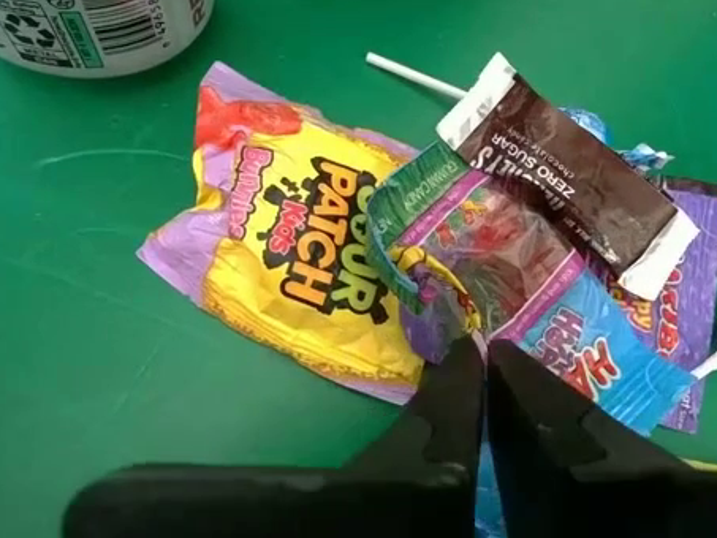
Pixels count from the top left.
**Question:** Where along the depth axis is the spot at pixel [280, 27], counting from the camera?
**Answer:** ~0.165 meters

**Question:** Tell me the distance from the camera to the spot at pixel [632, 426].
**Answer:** ~0.118 meters

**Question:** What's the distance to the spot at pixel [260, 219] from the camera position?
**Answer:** ~0.121 meters

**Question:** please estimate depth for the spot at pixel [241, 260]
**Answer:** ~0.120 meters

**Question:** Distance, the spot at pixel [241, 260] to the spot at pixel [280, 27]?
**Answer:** ~0.087 meters

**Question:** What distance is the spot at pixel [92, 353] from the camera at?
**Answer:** ~0.124 meters

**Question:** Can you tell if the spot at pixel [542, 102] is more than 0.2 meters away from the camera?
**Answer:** no

